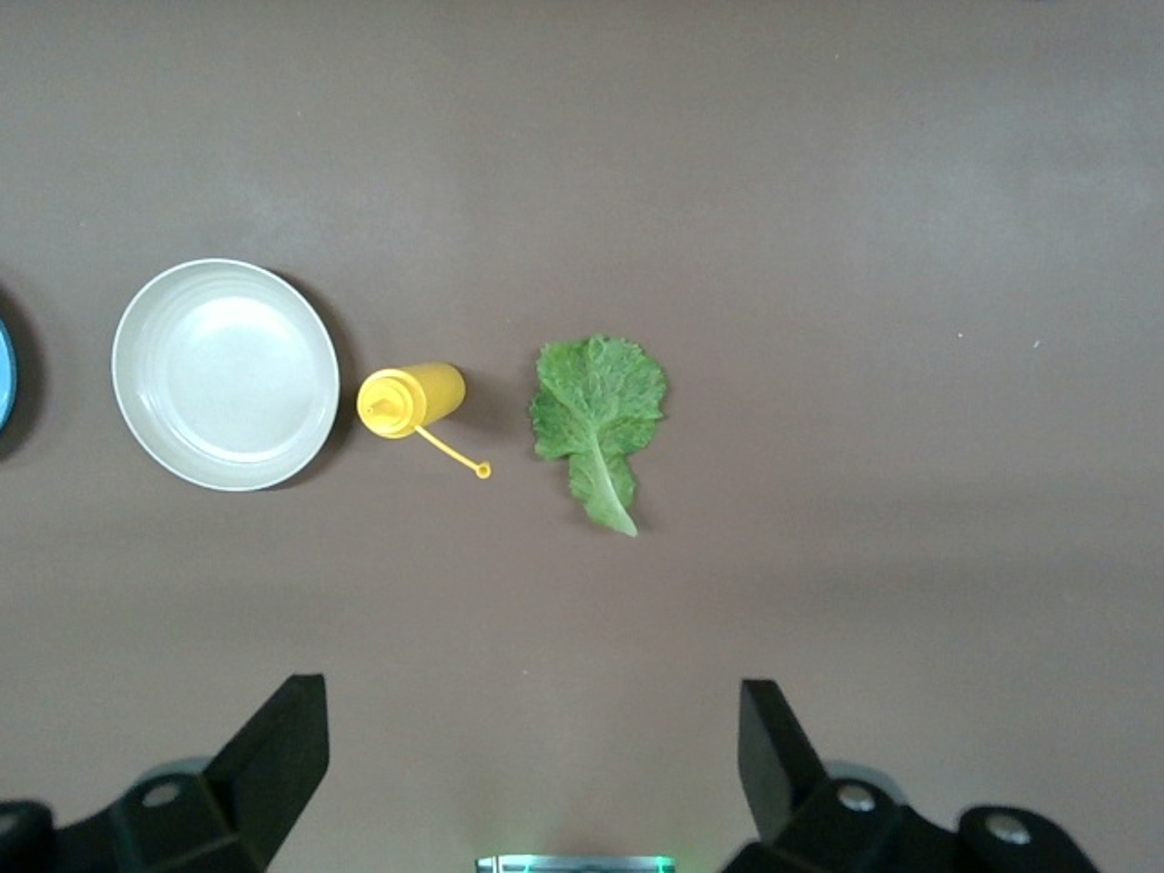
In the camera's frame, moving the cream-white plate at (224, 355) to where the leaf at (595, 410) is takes 32.6 cm right, 4.9 cm down and 2.3 cm back.
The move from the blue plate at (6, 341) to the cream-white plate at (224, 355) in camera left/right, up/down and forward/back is 18.8 cm right, 1.2 cm down and 0.8 cm forward.
